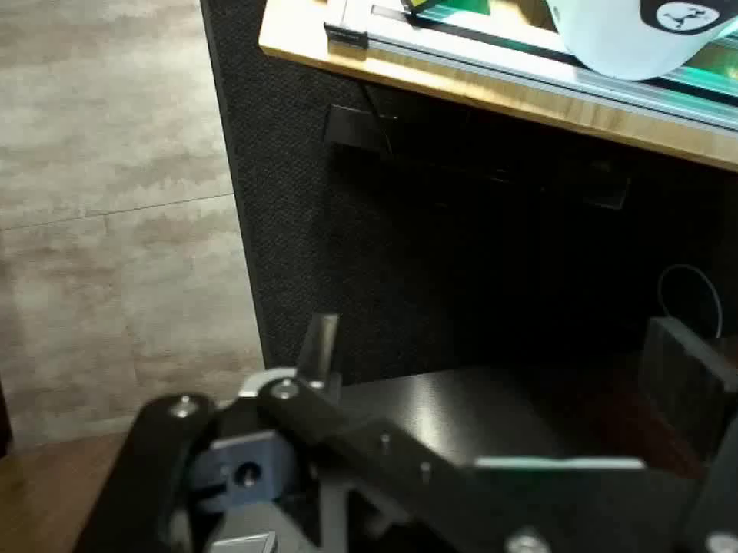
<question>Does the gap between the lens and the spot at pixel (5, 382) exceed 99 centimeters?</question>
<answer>Yes</answer>
